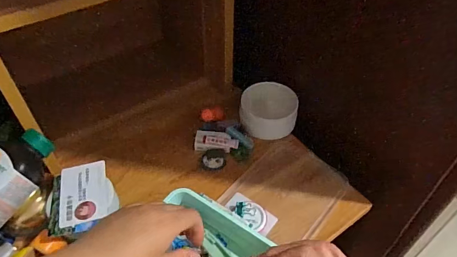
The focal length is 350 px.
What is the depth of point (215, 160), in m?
0.538
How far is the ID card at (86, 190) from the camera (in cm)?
42.9
